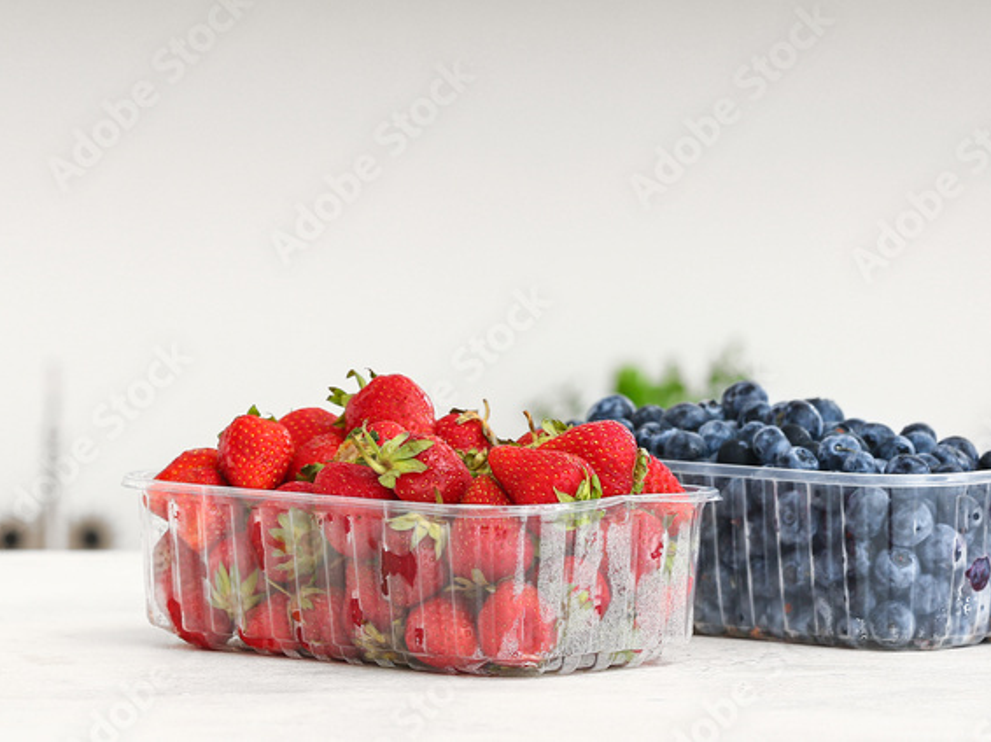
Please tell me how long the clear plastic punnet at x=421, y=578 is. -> 175 mm.
